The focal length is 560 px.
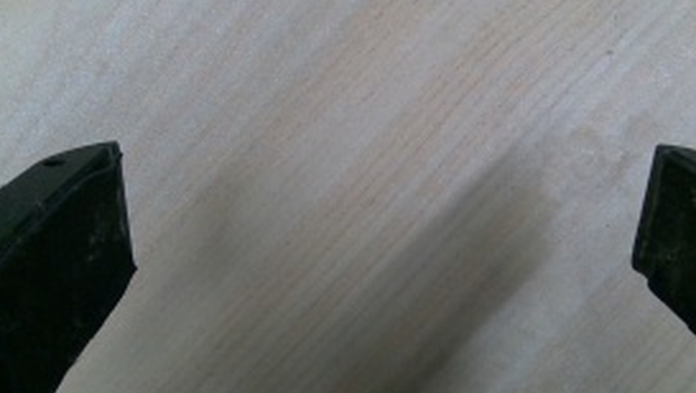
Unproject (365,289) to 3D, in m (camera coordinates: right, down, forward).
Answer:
(0.004, 0.021, 0.126)

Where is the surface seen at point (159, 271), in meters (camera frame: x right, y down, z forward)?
(-0.042, 0.017, 0.123)

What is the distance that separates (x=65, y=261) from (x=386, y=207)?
6.9 centimetres

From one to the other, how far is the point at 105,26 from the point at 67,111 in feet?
0.067

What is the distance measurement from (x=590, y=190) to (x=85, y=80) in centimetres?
11.6

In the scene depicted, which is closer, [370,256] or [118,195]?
[118,195]

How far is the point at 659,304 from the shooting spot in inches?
5.07

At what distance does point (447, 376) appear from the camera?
127 mm

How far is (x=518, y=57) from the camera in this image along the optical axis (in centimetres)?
12.5

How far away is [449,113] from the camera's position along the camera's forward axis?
125mm

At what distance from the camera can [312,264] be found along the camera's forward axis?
0.409 feet

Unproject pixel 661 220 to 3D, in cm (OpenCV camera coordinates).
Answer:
(5.1, 0.4, 9.1)

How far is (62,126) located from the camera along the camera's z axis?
12.1 cm

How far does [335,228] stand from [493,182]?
1.47 inches

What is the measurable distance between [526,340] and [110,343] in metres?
0.093

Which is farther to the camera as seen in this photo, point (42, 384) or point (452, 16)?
point (452, 16)

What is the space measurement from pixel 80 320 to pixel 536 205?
3.75 inches

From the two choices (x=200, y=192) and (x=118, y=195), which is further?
(x=200, y=192)

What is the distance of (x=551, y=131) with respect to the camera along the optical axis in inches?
4.95

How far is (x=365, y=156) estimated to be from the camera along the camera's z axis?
0.407 ft

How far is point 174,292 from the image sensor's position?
0.124 meters
